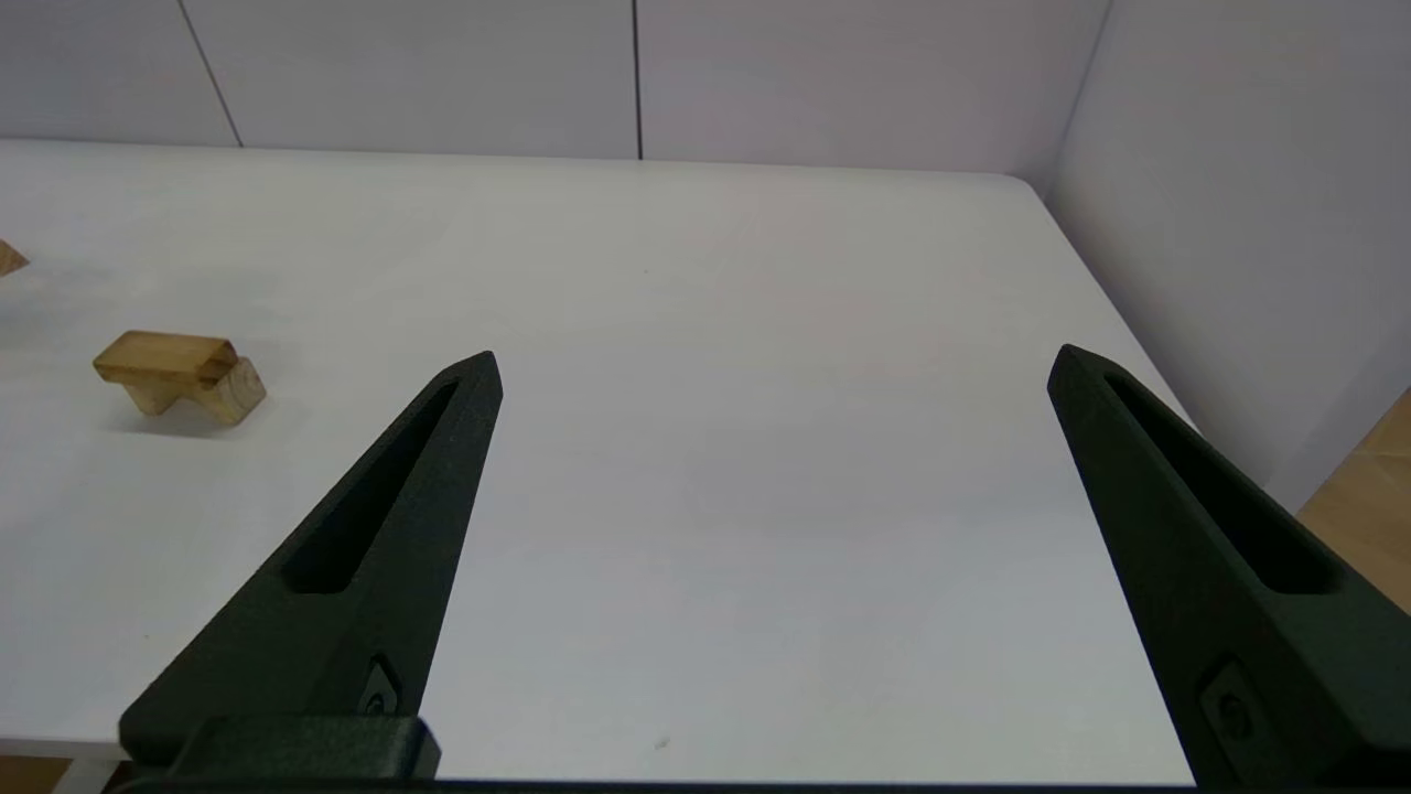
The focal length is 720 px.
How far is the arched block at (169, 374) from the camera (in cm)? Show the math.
Real span: about 9.4 cm
Opposite edges: (95, 366), (263, 386)
Apparent span = sqrt((263 - 95)^2 + (386 - 366)^2) = 169 px
Distance from the camera = focal length * real span / apparent span = 720 * 9.4 / 169 = 40.0 cm
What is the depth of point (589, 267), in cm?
55.1
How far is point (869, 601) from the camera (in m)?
0.34
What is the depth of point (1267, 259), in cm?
40.9
